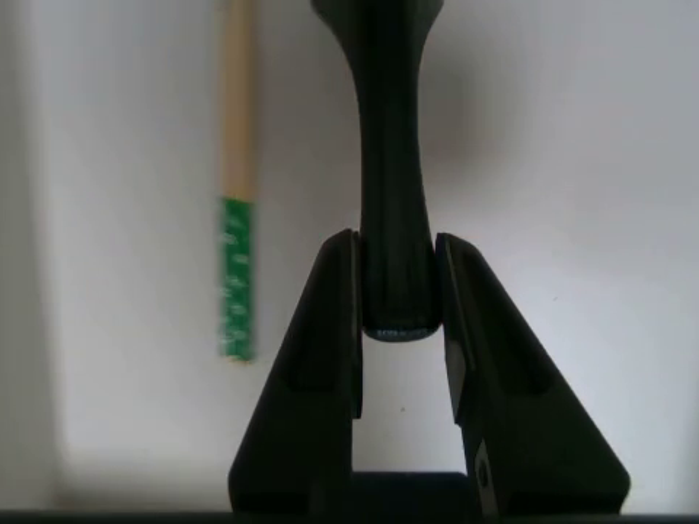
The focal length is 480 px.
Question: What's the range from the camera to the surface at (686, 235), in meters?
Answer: approximately 0.211 meters

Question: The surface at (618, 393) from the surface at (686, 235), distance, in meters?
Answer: approximately 0.083 meters

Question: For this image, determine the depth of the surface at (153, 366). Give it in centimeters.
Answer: approximately 24.9 centimeters

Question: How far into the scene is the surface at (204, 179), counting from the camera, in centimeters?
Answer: approximately 22.2 centimeters

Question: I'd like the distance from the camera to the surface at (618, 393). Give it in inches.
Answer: approximately 9.0 inches

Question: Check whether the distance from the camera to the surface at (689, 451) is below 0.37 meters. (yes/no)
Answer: yes

